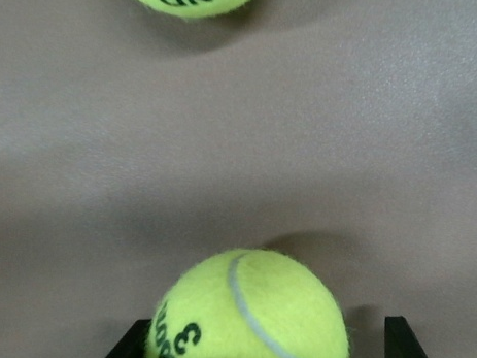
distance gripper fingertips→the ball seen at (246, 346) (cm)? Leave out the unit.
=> 5.8
